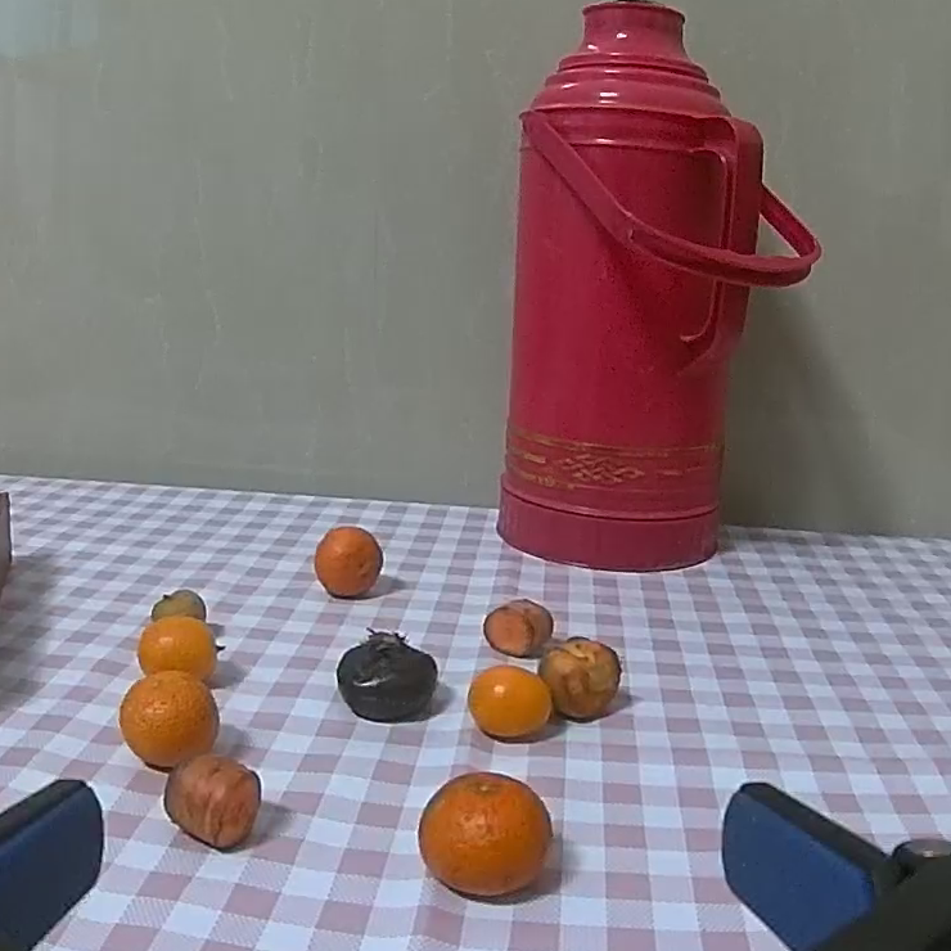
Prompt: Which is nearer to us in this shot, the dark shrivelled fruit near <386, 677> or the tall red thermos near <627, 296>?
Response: The dark shrivelled fruit

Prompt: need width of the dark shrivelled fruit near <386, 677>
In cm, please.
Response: About 4.3 cm

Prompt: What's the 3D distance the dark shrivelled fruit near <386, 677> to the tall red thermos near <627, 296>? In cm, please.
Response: About 28.6 cm

